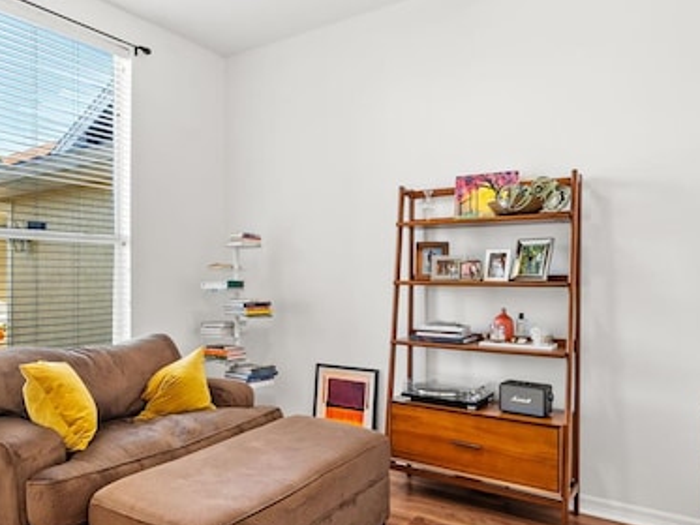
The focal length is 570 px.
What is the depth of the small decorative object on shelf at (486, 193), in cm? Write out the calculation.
Edges: (454, 187), (519, 181)
Actual span ≈ 34.4 cm
Span in the image = √((519 - 454)² + (187 - 181)²) = 65 px
Distance from the camera = focal length × actual span / span in the image = 570 × 34.4 / 65 = 301.7 cm
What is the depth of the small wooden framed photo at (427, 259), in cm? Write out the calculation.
Edges: (427, 240), (427, 278)
Actual span ≈ 21.9 cm
Span in the image = 278 - 240 = 38 px
Distance from the camera = focal length × actual span / span in the image = 570 × 21.9 / 38 = 328.5 cm
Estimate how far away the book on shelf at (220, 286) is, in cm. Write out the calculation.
Edges: (200, 286), (244, 284)
Actual span ≈ 30.5 cm
Span in the image = √((244 - 200)² + (286 - 284)²) = 44 px
Distance from the camera = focal length × actual span / span in the image = 570 × 30.5 / 44 = 395.1 cm
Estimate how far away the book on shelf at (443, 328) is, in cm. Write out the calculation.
Edges: (415, 328), (472, 331)
Actual span ≈ 31.2 cm
Span in the image = √((472 - 415)² + (331 - 328)²) = 57 px
Distance from the camera = focal length × actual span / span in the image = 570 × 31.2 / 57 = 312.0 cm
